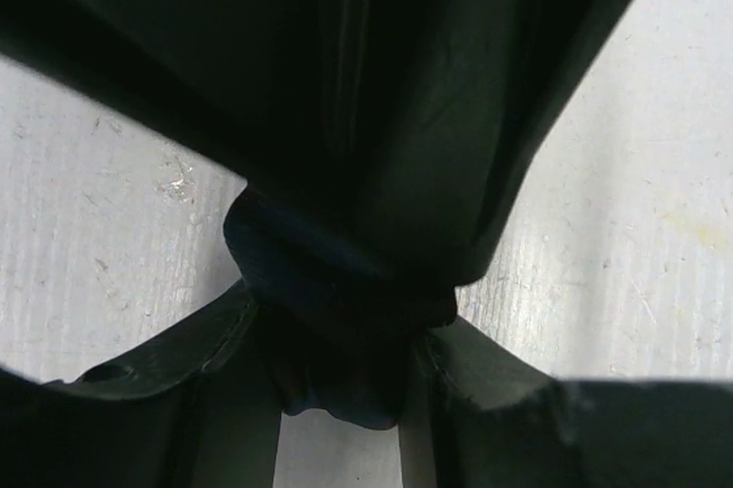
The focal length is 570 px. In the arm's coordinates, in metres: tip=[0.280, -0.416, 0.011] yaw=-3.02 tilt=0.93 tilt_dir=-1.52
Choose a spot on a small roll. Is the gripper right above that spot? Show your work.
Small roll: pixel (342, 291)
Going straight down, the gripper lands at: (340, 268)
Offset right in the image ≈ -0.003 m
Offset up in the image ≈ 0.000 m
Image right, in the arm's axes = (cos(yaw), sin(yaw)) = (cos(-3.02), sin(-3.02)) = (-0.993, -0.121)
Image up, in the arm's axes = (-sin(yaw), cos(yaw)) = (0.121, -0.993)
Move = offset right × image right + offset up × image up = -0.003 × (-0.993, -0.121) + 0.000 × (0.121, -0.993) = (0.003, 0.000) m
New position = tip + move = (0.280, -0.416) + (0.003, 0.000) = (0.283, -0.416) m
Length of the move = √(0.003² + 0.000²) = 0.003 m
Lined up (within 0.02 m)? 0.003 < 0.02, so yes
